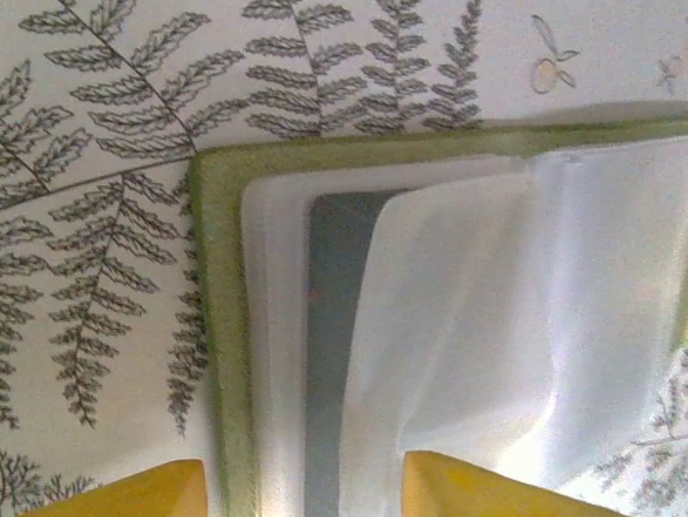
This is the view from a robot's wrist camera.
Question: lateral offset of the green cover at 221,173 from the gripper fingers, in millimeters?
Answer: Left by 15 millimeters

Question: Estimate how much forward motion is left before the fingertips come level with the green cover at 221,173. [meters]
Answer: 0.023 meters

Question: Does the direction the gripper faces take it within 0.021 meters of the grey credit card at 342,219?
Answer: No

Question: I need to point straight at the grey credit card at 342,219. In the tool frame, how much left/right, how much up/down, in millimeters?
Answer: Right by 7 millimeters, up by 39 millimeters

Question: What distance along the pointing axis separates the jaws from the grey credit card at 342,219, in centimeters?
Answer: 2.6 centimeters

